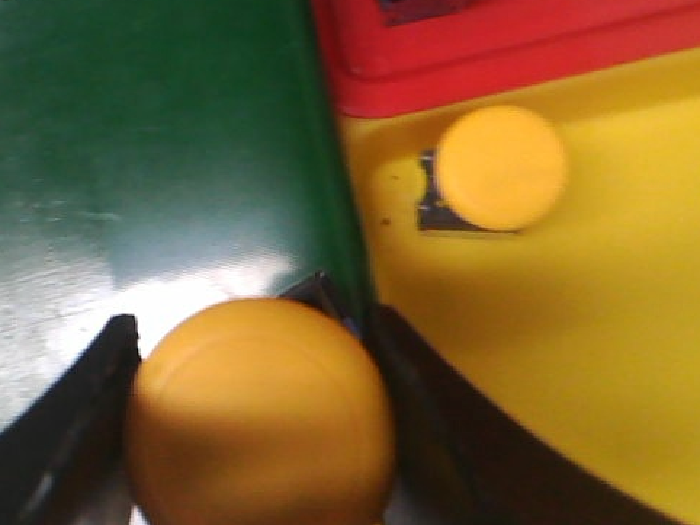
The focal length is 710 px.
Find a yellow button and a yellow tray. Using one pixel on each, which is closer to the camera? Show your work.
Yellow button: at (503, 166), depth ≈ 21.1 cm
Yellow tray: at (580, 319), depth ≈ 27.3 cm
Comparison: 21.1 < 27.3
Answer: yellow button
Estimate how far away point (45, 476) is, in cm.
7.0
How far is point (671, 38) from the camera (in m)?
0.258
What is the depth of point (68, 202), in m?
0.234
